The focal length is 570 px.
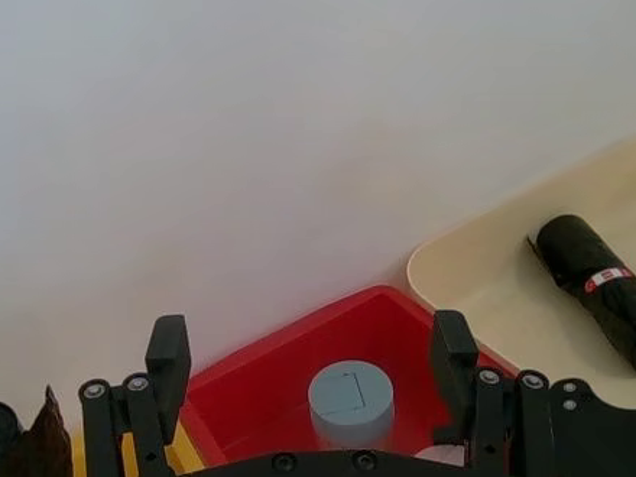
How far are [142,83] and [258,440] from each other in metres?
0.258

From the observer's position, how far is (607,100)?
20.36 inches

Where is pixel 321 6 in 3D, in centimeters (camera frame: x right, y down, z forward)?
(0.2, -13.4, 34.1)

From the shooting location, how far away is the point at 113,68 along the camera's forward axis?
0.294m

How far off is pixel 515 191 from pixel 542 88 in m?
0.085

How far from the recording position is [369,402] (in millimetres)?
323

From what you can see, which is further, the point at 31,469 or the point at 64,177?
the point at 64,177

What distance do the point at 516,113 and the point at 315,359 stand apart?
0.249 meters

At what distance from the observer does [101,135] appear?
0.994 feet

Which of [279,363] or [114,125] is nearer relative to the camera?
[114,125]

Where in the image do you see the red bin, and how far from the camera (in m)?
(311, 353), 0.413 m

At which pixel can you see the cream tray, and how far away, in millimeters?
(483, 253), 494 millimeters

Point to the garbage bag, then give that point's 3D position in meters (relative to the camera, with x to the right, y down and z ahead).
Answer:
(612,295), at (0.225, 0.044, 0.442)

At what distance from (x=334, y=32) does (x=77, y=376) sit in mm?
263

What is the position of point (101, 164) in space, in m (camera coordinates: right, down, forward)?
(-0.117, -0.040, 0.308)

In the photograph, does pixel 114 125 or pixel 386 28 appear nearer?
pixel 114 125

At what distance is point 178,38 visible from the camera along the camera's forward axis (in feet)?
1.003

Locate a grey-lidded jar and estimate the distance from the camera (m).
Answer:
(351, 406), 0.321 m

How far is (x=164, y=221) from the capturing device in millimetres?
339

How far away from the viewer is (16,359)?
12.62 inches

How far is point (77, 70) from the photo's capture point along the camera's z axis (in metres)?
0.285
